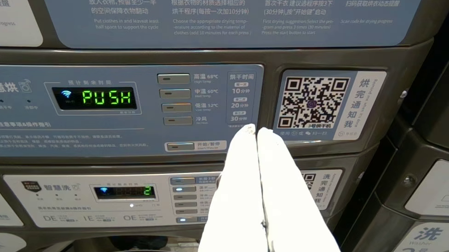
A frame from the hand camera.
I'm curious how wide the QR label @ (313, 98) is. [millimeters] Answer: 62 millimetres.
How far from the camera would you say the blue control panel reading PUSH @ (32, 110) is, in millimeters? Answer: 273 millimetres.
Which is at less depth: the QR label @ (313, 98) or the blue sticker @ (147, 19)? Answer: The blue sticker.
